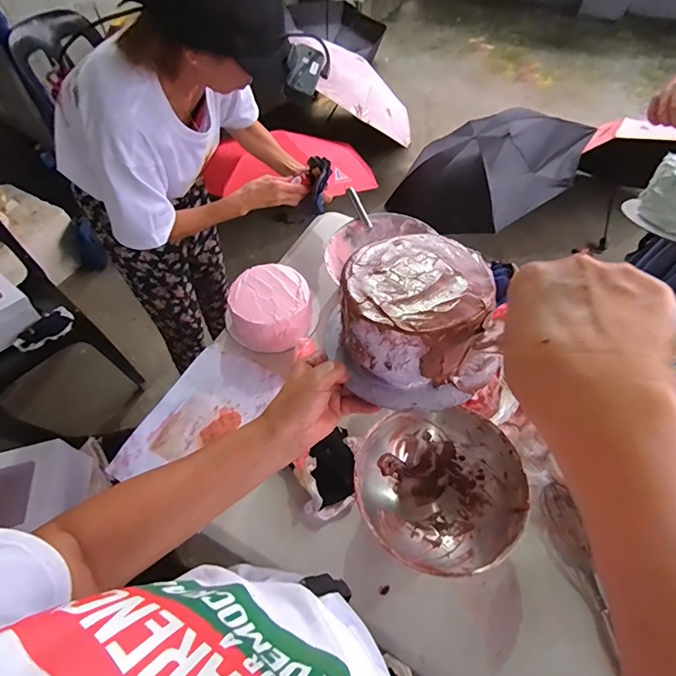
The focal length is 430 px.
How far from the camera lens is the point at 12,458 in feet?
3.152

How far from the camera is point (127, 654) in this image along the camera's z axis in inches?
8.62

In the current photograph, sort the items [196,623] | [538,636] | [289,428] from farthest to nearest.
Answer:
[538,636] → [289,428] → [196,623]

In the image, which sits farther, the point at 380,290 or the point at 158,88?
the point at 158,88

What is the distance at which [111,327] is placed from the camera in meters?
1.982

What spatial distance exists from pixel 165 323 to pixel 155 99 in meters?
0.686

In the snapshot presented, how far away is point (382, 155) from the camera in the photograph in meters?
2.479

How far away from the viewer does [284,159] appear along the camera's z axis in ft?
3.685

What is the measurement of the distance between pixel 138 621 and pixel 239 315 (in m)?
0.618

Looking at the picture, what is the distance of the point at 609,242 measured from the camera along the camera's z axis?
2149 mm

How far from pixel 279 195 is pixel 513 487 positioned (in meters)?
0.714

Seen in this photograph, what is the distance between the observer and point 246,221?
2.132 metres

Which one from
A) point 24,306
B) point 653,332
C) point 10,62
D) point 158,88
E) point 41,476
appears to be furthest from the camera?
point 10,62

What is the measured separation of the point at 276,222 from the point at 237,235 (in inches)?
8.06

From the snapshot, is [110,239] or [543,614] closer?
[543,614]

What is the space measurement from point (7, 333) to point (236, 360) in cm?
97.7

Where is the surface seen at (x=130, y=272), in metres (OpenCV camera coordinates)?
(-0.526, -0.167, 1.088)

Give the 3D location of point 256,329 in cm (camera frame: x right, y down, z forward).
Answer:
(-15.7, -1.5, 82.1)

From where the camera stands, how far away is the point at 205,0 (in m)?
0.572

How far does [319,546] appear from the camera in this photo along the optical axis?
2.226 feet

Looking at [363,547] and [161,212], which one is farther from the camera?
[161,212]

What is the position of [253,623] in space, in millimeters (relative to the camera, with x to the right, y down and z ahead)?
(-59, 201, 302)

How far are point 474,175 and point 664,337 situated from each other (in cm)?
197.0
